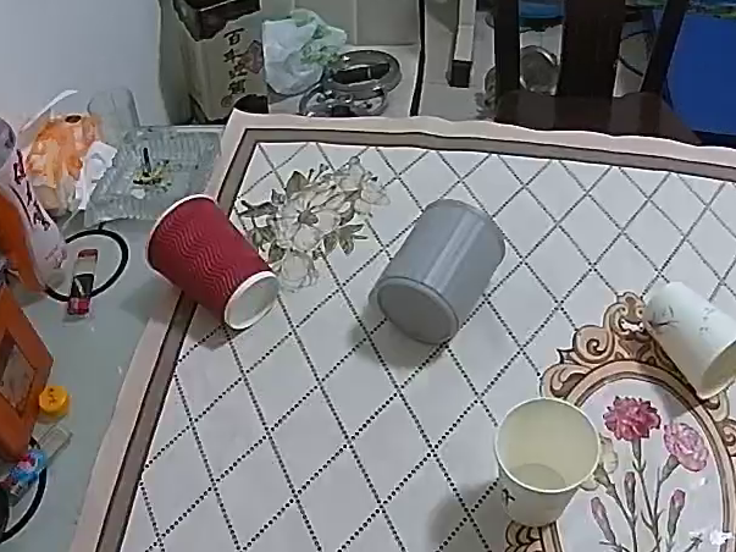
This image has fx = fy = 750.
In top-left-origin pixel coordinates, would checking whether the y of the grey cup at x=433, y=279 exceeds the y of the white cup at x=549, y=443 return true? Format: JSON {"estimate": "no"}
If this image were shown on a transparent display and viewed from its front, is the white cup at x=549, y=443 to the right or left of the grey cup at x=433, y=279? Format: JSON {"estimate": "right"}
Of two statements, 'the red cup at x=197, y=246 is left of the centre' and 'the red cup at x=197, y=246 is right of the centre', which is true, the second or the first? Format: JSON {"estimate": "the first"}
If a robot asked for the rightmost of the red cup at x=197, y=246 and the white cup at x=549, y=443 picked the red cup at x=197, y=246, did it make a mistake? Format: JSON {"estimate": "yes"}
